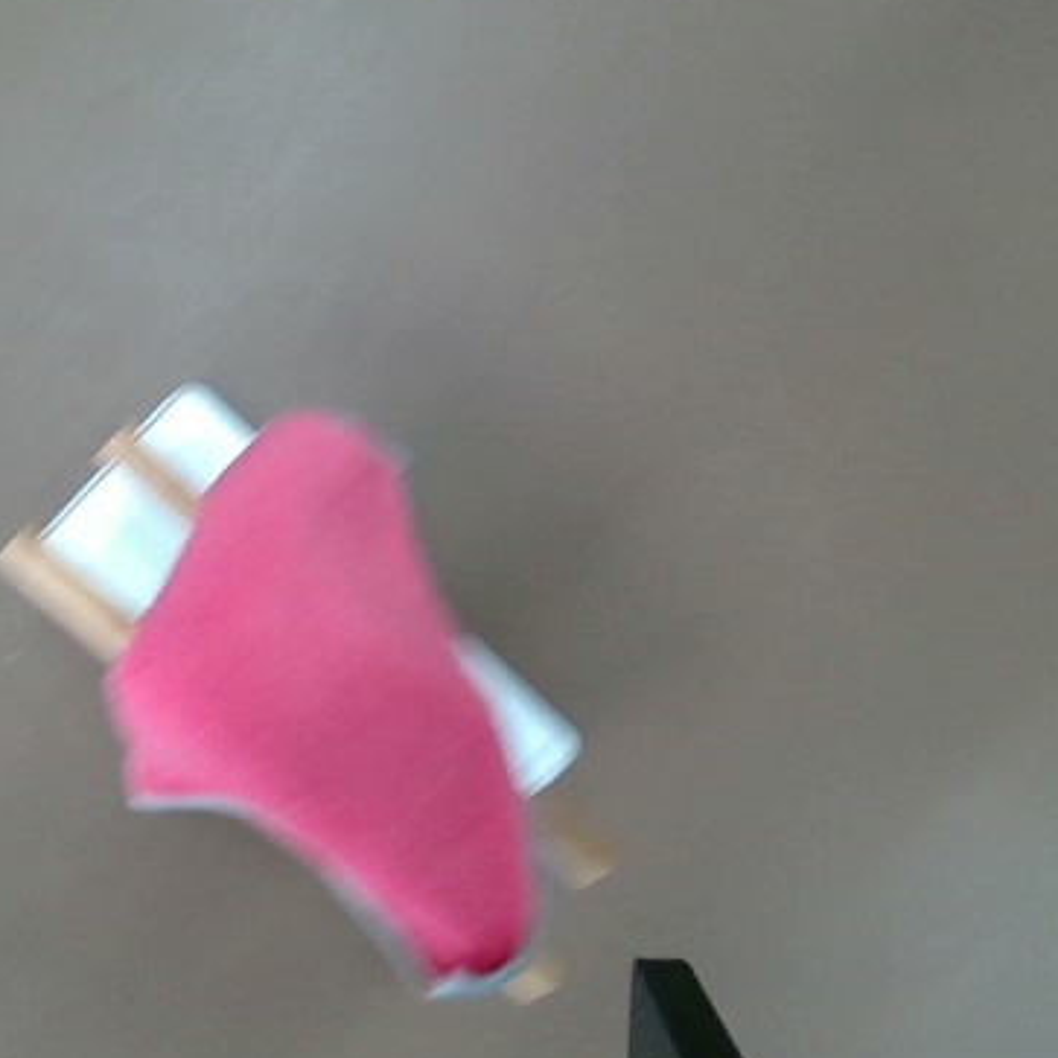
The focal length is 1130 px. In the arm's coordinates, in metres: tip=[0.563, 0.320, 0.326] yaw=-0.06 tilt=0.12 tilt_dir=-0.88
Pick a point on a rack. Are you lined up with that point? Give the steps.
Rack: pixel (161, 488)
Spot straight below the gripper: (294, 647)
Offset right in the picture: about -0.056 m
Offset up in the picture: about 0.032 m
Picture right, in the arm's axes = (cos(yaw), sin(yaw)) = (cos(-0.06), sin(-0.06)) = (0.998, -0.060)
Picture up, in the arm's axes = (-sin(yaw), cos(yaw)) = (0.060, 0.998)
Move = offset right * picture right + offset up * picture up = -0.056 * (0.998, -0.060) + 0.032 * (0.060, 0.998) = (-0.054, 0.035) m
New position = tip + move = (0.563, 0.320) + (-0.054, 0.035) = (0.509, 0.355) m
Distance to move = sqrt((-0.054)^2 + 0.035^2) = 0.064 m
Lined up (within 0.02 m)? 0.064 >= 0.02, so no
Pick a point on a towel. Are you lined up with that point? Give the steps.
Towel: pixel (324, 715)
Spot straight below the gripper: (294, 647)
Offset right in the picture: about 0.009 m
Offset up in the picture: about -0.019 m
Picture right, in the arm's axes = (cos(yaw), sin(yaw)) = (cos(-0.06), sin(-0.06)) = (0.998, -0.060)
Picture up, in the arm's axes = (-sin(yaw), cos(yaw)) = (0.060, 0.998)
Move = offset right * picture right + offset up * picture up = 0.009 * (0.998, -0.060) + (-0.019) * (0.060, 0.998) = (0.008, -0.020) m
New position = tip + move = (0.563, 0.320) + (0.008, -0.020) = (0.571, 0.300) m
Distance to move = sqrt(0.008^2 + (-0.020)^2) = 0.022 m
Lined up (within 0.02 m)? 0.022 >= 0.02, so no
